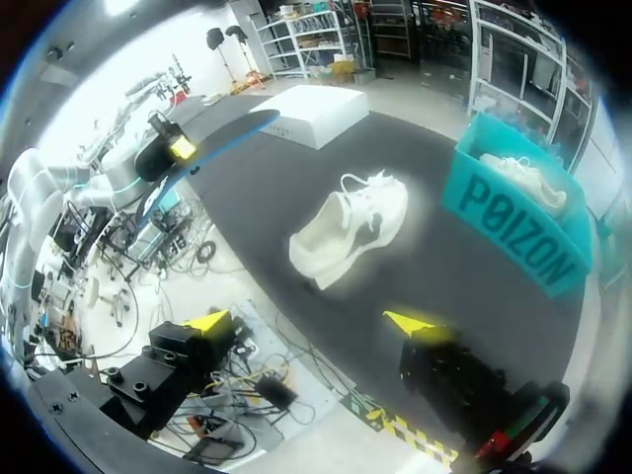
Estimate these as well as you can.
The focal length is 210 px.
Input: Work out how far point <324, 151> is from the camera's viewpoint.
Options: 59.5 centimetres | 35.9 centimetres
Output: 59.5 centimetres
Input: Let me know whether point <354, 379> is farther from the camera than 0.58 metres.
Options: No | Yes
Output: No
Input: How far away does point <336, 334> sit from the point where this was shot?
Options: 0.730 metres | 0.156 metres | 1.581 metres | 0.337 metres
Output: 0.337 metres
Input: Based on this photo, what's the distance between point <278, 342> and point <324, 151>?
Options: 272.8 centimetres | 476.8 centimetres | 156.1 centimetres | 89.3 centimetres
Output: 89.3 centimetres
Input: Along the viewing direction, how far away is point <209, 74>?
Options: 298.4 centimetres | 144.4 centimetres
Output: 298.4 centimetres
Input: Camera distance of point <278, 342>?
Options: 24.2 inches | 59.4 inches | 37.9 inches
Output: 37.9 inches
